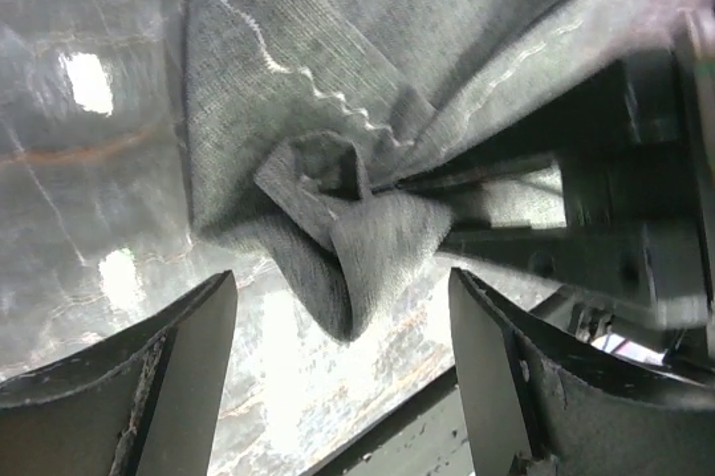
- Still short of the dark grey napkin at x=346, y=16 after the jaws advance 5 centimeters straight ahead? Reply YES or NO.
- YES
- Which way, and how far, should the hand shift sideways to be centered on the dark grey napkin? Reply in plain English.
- About 0.2 centimeters to the right.
